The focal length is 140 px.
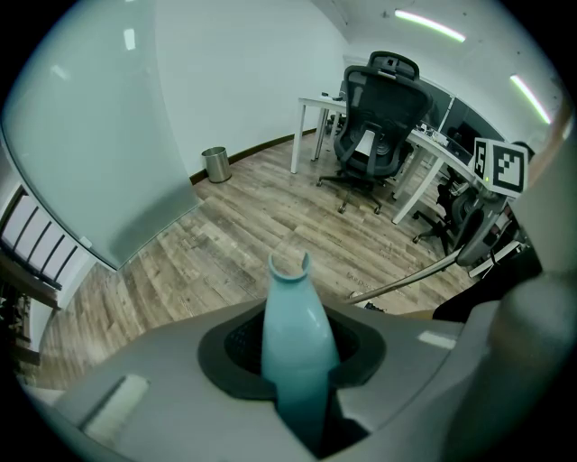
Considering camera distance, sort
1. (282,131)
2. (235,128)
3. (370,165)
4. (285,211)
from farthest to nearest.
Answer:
(282,131) > (235,128) > (285,211) > (370,165)

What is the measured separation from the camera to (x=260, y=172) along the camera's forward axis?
1.355 metres

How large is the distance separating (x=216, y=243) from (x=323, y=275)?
0.689m

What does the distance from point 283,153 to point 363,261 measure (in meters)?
1.649

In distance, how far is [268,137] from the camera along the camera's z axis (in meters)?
1.685

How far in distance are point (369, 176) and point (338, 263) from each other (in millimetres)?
623

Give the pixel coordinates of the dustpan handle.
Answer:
(293,316)

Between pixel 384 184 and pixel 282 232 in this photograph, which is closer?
pixel 282 232

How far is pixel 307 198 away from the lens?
1146 millimetres

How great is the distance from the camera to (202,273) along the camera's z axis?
685 mm

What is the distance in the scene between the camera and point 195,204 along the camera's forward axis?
38.95 inches

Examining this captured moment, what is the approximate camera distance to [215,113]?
93.6cm

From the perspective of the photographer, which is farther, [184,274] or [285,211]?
[285,211]

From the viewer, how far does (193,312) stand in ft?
1.815

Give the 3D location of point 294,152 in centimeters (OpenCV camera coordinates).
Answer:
(6.3, -76.8, 121.6)

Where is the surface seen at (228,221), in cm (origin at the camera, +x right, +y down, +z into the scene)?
(-42.8, -7.1, 92.8)

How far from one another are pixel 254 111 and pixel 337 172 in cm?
122.9

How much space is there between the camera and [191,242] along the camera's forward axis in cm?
80.0
